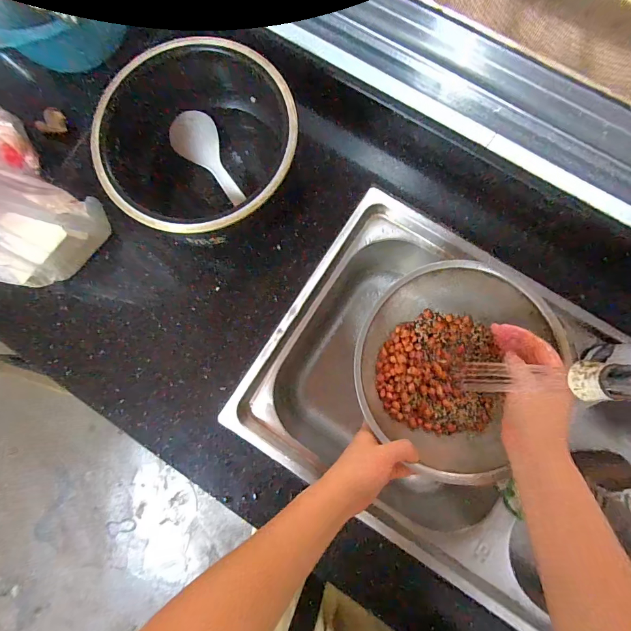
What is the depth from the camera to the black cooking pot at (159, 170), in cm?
48.5
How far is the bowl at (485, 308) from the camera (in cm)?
43.8
